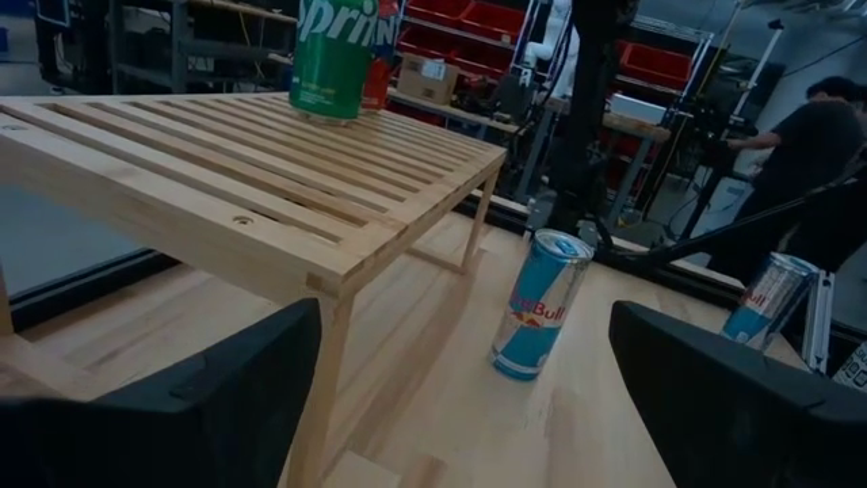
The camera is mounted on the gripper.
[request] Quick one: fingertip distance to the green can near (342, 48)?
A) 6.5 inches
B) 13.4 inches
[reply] B)
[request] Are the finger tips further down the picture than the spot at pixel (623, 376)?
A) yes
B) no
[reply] B)
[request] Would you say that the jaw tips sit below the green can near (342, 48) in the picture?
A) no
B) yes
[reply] B)
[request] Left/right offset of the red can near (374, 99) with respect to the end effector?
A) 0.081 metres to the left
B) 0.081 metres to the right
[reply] A)
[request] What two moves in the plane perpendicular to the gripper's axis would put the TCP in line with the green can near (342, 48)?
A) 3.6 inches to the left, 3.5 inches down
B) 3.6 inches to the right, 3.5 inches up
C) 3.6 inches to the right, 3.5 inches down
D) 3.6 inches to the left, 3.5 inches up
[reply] D)
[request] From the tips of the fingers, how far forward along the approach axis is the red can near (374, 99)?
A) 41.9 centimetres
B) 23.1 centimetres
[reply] A)
